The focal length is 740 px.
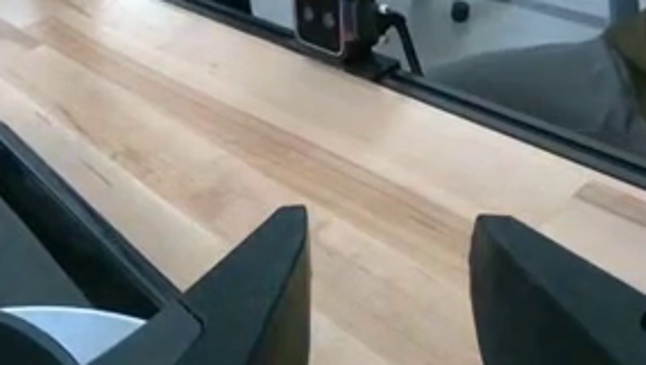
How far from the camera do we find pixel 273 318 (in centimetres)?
7.4

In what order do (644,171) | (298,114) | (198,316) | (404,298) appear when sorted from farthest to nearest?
(298,114) → (644,171) → (404,298) → (198,316)

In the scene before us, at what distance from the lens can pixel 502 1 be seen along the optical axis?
2323mm

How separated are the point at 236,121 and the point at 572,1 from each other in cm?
212.2

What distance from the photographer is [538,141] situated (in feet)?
1.155

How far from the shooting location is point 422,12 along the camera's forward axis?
2.314 meters

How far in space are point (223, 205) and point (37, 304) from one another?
9.0 centimetres

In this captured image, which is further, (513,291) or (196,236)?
(196,236)

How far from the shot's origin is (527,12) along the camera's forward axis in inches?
88.36

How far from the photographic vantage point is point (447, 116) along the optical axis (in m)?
0.376

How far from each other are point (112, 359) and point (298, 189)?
0.278m

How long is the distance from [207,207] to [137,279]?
0.064 meters

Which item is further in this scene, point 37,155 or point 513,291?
point 37,155

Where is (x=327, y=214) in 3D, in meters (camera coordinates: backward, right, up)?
(-0.326, 0.002, -0.013)

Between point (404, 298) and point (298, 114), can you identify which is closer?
point (404, 298)

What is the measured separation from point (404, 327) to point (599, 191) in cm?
11.4

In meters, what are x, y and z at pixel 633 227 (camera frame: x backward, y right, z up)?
(-0.297, 0.124, -0.018)

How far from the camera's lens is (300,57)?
1.484ft

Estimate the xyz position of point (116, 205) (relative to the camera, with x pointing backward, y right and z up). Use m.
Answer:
(-0.358, -0.100, -0.010)

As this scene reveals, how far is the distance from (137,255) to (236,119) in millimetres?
125

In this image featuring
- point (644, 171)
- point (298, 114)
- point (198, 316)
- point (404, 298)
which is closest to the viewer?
point (198, 316)

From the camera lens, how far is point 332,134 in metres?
0.378

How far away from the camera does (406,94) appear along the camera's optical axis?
1.330 ft
